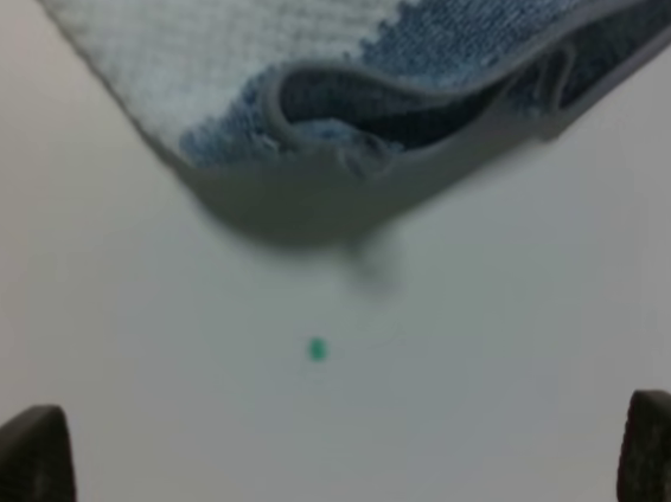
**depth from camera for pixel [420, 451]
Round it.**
It's 26 centimetres away.

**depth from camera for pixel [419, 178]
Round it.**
It's 26 centimetres away.

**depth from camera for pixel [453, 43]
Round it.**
It's 23 centimetres away.

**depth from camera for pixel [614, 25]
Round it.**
It's 26 centimetres away.

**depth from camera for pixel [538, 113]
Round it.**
It's 26 centimetres away.

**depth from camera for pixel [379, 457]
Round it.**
It's 26 centimetres away.

